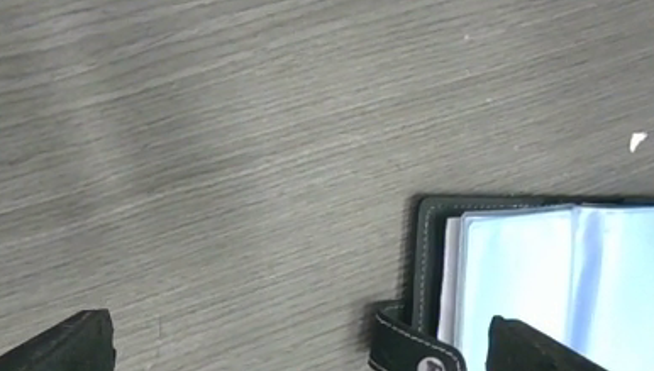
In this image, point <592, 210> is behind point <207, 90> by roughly 5.7 cm.
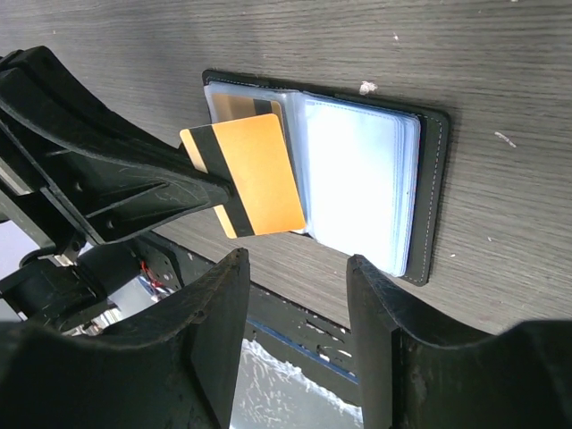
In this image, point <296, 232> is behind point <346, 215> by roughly 5.7 cm.
